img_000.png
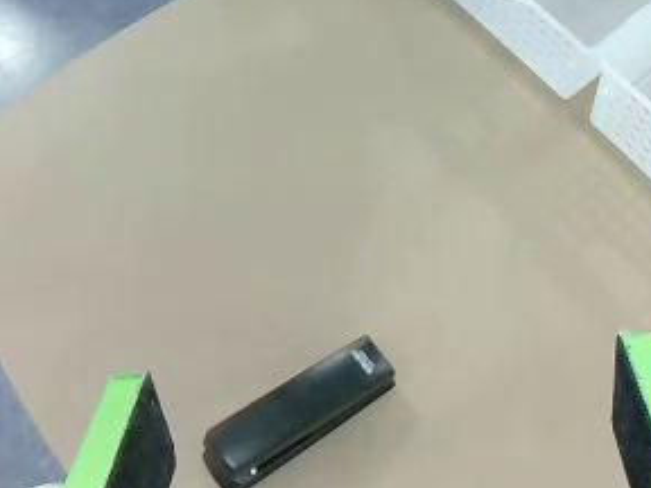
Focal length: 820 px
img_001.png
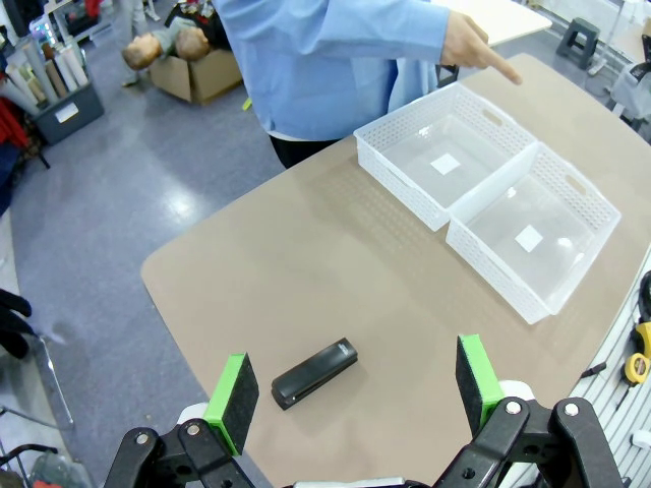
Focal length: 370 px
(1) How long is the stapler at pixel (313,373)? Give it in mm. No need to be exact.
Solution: ~118 mm
